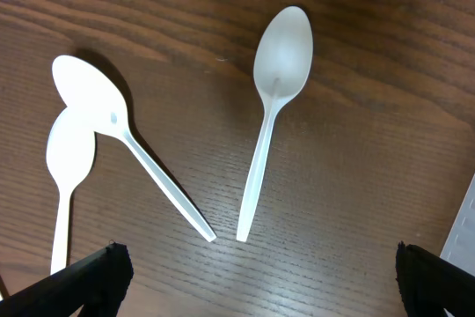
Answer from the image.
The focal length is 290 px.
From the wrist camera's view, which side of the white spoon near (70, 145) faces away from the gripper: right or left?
left
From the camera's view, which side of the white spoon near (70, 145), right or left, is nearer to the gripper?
right
